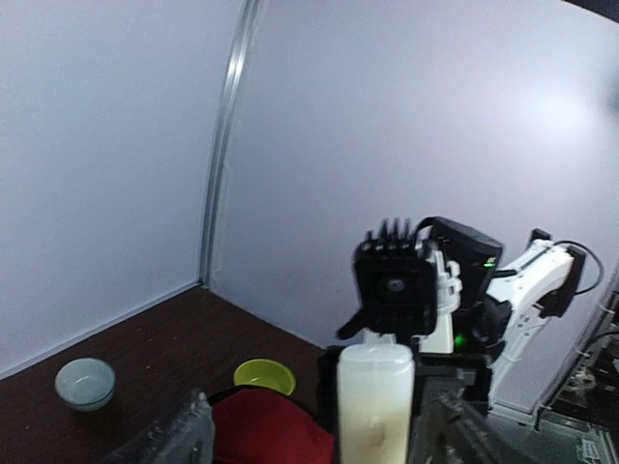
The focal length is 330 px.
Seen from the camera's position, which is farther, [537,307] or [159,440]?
[537,307]

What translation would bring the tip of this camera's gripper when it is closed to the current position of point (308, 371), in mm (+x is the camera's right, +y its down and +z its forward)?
(-23, 237, 594)

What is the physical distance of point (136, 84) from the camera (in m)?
0.549

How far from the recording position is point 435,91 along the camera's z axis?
592mm

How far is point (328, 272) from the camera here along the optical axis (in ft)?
2.599

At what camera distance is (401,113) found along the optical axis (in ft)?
2.082

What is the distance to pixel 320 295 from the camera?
815 millimetres

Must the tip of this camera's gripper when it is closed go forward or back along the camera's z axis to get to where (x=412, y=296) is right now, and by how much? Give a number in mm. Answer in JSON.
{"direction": "forward", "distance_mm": 52}

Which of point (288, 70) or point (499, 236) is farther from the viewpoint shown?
point (288, 70)

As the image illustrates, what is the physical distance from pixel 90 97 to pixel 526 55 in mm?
853

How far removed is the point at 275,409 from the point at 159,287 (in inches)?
20.64

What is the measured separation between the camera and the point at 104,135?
52.8 cm

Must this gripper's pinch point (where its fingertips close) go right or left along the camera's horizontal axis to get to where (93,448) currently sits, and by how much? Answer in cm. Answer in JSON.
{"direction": "left", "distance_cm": 35.9}

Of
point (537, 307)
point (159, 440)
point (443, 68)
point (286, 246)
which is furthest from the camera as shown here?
point (286, 246)

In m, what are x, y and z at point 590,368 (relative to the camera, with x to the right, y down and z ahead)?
(0.764, 0.356, 0.643)

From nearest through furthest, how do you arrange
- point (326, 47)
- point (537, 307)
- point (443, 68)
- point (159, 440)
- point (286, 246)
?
point (159, 440) < point (537, 307) < point (443, 68) < point (326, 47) < point (286, 246)

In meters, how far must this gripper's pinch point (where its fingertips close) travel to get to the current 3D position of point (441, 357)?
0.108

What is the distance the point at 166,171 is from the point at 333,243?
438 millimetres

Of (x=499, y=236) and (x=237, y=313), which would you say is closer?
(x=499, y=236)

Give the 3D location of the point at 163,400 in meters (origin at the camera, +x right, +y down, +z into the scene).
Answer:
(-0.284, 0.293, 0.507)

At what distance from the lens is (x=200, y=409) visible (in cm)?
8.7

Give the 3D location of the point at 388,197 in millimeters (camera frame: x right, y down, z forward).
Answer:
(153, -96, 689)

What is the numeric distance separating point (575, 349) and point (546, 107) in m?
0.535

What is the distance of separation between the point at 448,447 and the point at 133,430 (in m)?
0.554

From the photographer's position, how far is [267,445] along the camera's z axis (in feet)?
1.264

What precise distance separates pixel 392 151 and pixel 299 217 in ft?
0.911

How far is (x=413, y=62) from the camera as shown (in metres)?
0.596
